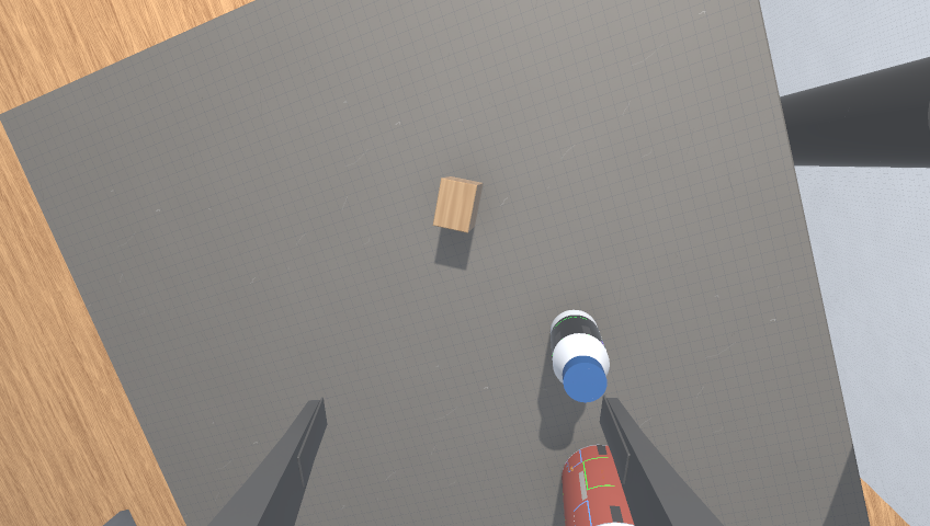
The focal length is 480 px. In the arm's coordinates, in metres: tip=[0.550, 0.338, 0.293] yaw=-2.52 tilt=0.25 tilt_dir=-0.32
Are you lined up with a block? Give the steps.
Block: at (457, 204)
Spot straight below the gripper: (509, 253)
Gap right in the picture ≈ -0.039 m
Gap up in the picture ≈ 0.048 m
Picture right, in the arm's axes = (cos(yaw), sin(yaw)) = (cos(-2.52), sin(-2.52)) = (-0.813, -0.582)
Picture up, in the arm's axes = (-sin(yaw), cos(yaw)) = (0.582, -0.813)
Move = gap right · picture right + gap up · picture up = -0.039 · (-0.813, -0.582) + 0.048 · (0.582, -0.813) = (0.060, -0.016) m
Target = tip + move = (0.550, 0.338) + (0.060, -0.016) = (0.610, 0.322) m
Distance to move = √(0.060² + (-0.016)²) = 0.062 m
Lined up (within 0.02 m)? 0.062 ≥ 0.02, so no
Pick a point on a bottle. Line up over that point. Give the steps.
Bottle: at (579, 355)
Spot straight below the gripper: (509, 253)
Gap right in the picture ≈ 0.056 m
Gap up in the picture ≈ -0.057 m
Picture right, in the arm's axes = (cos(yaw), sin(yaw)) = (cos(-2.52), sin(-2.52)) = (-0.813, -0.582)
Picture up, in the arm's axes = (-sin(yaw), cos(yaw)) = (0.582, -0.813)
Move = gap right · picture right + gap up · picture up = 0.056 · (-0.813, -0.582) + (-0.057) · (0.582, -0.813) = (-0.079, 0.014) m
Target = tip + move = (0.550, 0.338) + (-0.079, 0.014) = (0.471, 0.352) m
Distance to move = √((-0.079)² + 0.014²) = 0.080 m
Lined up before the move (within 0.02 m)? 0.080 ≥ 0.02, so no
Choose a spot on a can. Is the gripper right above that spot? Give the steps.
Can: at (593, 490)
Spot straight below the gripper: (509, 253)
Gap right in the picture ≈ 0.075 m
Gap up in the picture ≈ -0.182 m
Picture right, in the arm's axes = (cos(yaw), sin(yaw)) = (cos(-2.52), sin(-2.52)) = (-0.813, -0.582)
Picture up, in the arm's axes = (-sin(yaw), cos(yaw)) = (0.582, -0.813)
Move = gap right · picture right + gap up · picture up = 0.075 · (-0.813, -0.582) + (-0.182) · (0.582, -0.813) = (-0.167, 0.104) m
Target = tip + move = (0.550, 0.338) + (-0.167, 0.104) = (0.383, 0.442) m
Distance to move = √((-0.167)² + 0.104²) = 0.197 m
Lined up (within 0.02 m)? 0.197 ≥ 0.02, so no
